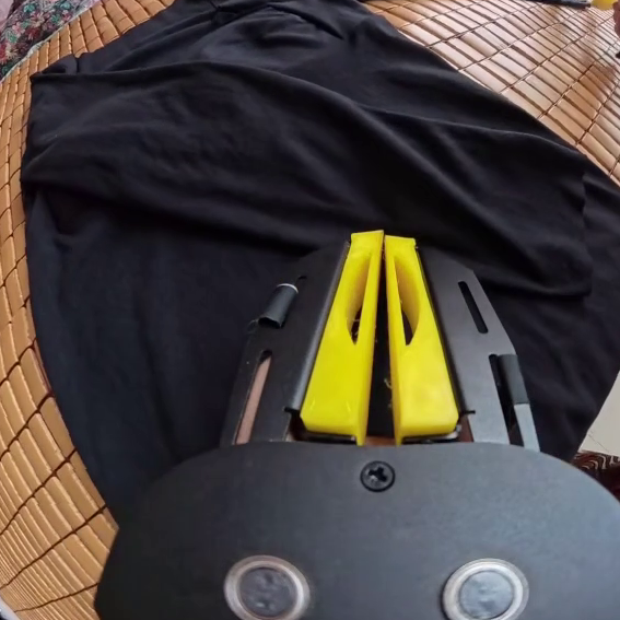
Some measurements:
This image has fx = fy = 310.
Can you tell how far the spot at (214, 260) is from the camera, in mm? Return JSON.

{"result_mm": 176}

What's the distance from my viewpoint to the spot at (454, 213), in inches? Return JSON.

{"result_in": 6.0}

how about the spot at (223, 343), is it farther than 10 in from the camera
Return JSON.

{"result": false}

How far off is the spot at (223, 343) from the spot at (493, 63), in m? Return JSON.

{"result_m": 0.318}

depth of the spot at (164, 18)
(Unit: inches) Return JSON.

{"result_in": 9.8}

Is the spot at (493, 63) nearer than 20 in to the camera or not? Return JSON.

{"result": true}

